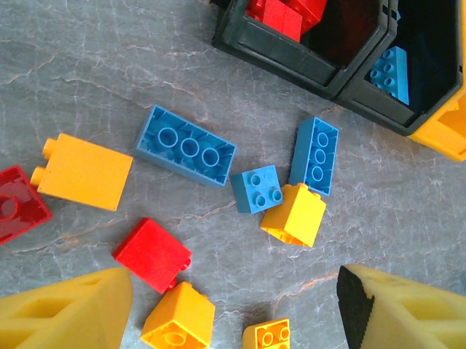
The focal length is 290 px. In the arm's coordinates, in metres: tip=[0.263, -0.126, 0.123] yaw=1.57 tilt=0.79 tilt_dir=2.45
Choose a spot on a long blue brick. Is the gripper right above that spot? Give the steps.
Long blue brick: at (170, 142)
Spot straight below the gripper: (149, 249)
Error right in the image: about 0.012 m
Error up in the image: about 0.070 m
Image right, in the arm's axes = (cos(yaw), sin(yaw)) = (cos(1.57), sin(1.57)) = (0.001, 1.000)
Image up, in the arm's axes = (-sin(yaw), cos(yaw)) = (-1.000, 0.001)
Move = error right * image right + error up * image up = 0.012 * (0.001, 1.000) + 0.070 * (-1.000, 0.001) = (-0.070, 0.012) m
New position = tip + move = (0.263, -0.126) + (-0.070, 0.012) = (0.193, -0.114) m
Length of the move = sqrt((-0.070)^2 + 0.012^2) = 0.071 m
Lined up (within 0.02 m)? 0.071 >= 0.02, so no
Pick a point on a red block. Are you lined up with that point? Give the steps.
Red block: at (149, 252)
Spot straight below the gripper: (149, 249)
Error right in the image: about 0.000 m
Error up in the image: about -0.002 m
Image right, in the arm's axes = (cos(yaw), sin(yaw)) = (cos(1.57), sin(1.57)) = (0.001, 1.000)
Image up, in the arm's axes = (-sin(yaw), cos(yaw)) = (-1.000, 0.001)
Move = error right * image right + error up * image up = 0.000 * (0.001, 1.000) + (-0.002) * (-1.000, 0.001) = (0.002, 0.000) m
New position = tip + move = (0.263, -0.126) + (0.002, 0.000) = (0.265, -0.126) m
Length of the move = sqrt(0.002^2 + 0.000^2) = 0.002 m
Lined up (within 0.02 m)? 0.002 < 0.02, so yes
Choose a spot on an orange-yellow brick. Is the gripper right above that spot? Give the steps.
Orange-yellow brick: at (293, 221)
Spot straight below the gripper: (149, 249)
Error right in the image: about 0.103 m
Error up in the image: about 0.015 m
Image right, in the arm's axes = (cos(yaw), sin(yaw)) = (cos(1.57), sin(1.57)) = (0.001, 1.000)
Image up, in the arm's axes = (-sin(yaw), cos(yaw)) = (-1.000, 0.001)
Move = error right * image right + error up * image up = 0.103 * (0.001, 1.000) + 0.015 * (-1.000, 0.001) = (-0.015, 0.103) m
New position = tip + move = (0.263, -0.126) + (-0.015, 0.103) = (0.248, -0.023) m
Length of the move = sqrt((-0.015)^2 + 0.103^2) = 0.104 m
Lined up (within 0.02 m)? 0.104 >= 0.02, so no
